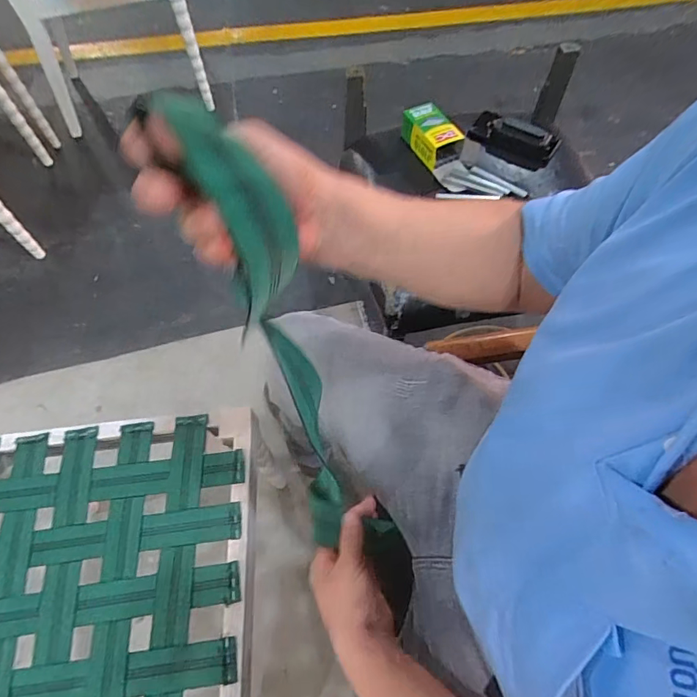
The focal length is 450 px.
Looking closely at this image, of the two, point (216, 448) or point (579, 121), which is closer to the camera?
point (216, 448)

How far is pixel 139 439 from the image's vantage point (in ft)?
2.108

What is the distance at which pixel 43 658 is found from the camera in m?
0.533

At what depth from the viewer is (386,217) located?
356 mm

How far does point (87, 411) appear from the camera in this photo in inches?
44.08

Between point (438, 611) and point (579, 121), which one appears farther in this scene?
point (579, 121)

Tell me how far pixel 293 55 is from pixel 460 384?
1814 millimetres

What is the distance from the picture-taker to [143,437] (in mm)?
644

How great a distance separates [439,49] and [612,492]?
1941 mm

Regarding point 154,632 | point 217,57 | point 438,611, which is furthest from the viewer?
point 217,57

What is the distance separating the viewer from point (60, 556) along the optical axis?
1.897 ft

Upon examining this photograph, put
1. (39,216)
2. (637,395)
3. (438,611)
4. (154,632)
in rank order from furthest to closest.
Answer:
(39,216), (154,632), (438,611), (637,395)

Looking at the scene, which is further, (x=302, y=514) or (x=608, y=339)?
(x=302, y=514)

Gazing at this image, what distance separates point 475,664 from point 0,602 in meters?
0.560

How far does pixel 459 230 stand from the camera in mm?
392

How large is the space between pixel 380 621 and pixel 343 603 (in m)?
0.043

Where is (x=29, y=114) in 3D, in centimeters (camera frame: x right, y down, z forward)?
(-101.2, -74.3, 144.0)

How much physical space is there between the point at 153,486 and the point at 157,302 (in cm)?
81.2

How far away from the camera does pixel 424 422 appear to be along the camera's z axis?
1.659ft

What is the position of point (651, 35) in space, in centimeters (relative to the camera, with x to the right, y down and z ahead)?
(117.3, -121.3, 175.9)

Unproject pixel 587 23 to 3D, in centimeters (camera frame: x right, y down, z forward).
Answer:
(91.7, -124.8, 174.6)

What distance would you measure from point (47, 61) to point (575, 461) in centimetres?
192.6

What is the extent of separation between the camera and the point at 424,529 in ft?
1.656
